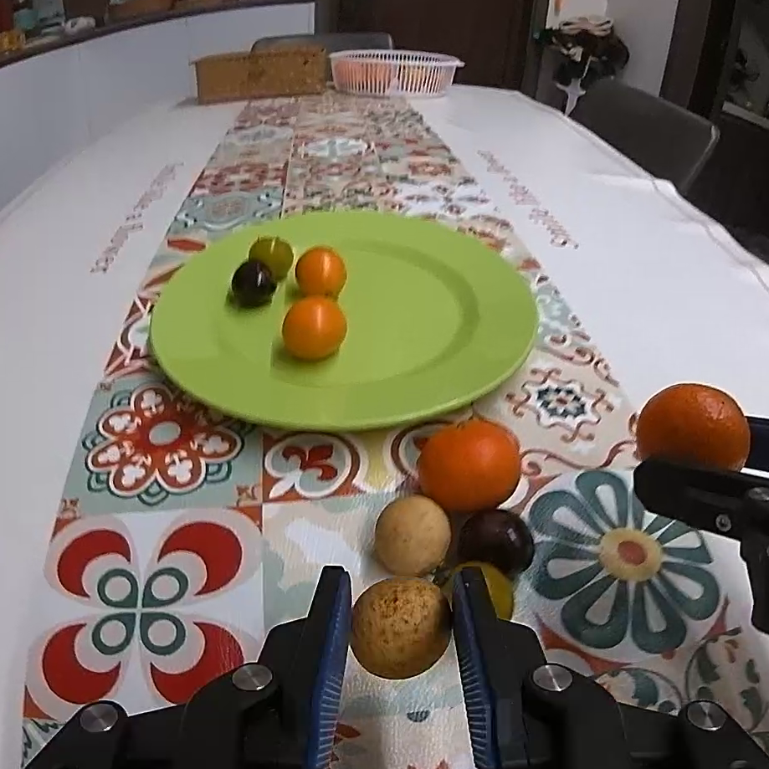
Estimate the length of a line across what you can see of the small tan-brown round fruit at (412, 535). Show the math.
True size ≈ 2.7 cm
Edges: (374, 535), (450, 535)
Size in the image = 450 - 374 = 76 px
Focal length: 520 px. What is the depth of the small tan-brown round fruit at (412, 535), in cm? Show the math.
Depth = focal length · true size / size in the image = 520 · 2.7 / 76 = 18.5 cm
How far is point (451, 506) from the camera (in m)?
0.191
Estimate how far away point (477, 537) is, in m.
0.180
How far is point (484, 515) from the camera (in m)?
0.185
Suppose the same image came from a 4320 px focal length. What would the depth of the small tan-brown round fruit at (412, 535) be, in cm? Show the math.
Depth = focal length · true size / size in the image = 4320 · 2.7 / 76 = 153.5 cm
